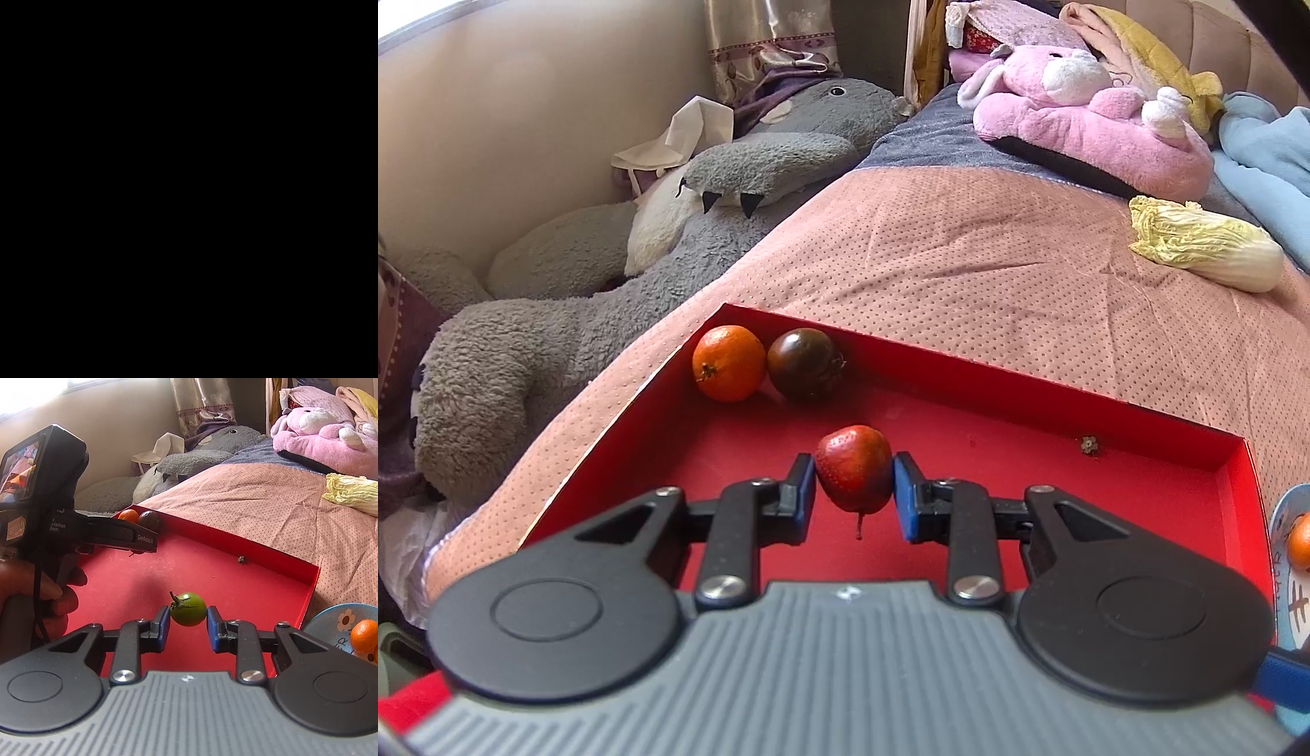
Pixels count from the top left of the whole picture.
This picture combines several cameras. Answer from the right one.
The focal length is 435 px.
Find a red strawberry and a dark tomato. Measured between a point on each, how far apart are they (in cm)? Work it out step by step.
Red strawberry: at (854, 474), depth ≈ 13.6 cm
Dark tomato: at (803, 362), depth ≈ 21.5 cm
Offset in the image plane ≈ 4.4 cm
Depth offset = 21.5 − 13.6 = 7.9 cm
Straight-line distance = √(offset in the image plane² + depth offset²) = √(4.4² + 7.9²) = 9.0 cm
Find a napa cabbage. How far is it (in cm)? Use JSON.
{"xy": [1206, 249], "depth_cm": 32.8}
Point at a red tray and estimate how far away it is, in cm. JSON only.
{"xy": [1018, 385], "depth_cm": 21.3}
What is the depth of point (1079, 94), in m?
0.45
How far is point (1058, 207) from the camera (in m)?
0.41
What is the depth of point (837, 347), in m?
0.24
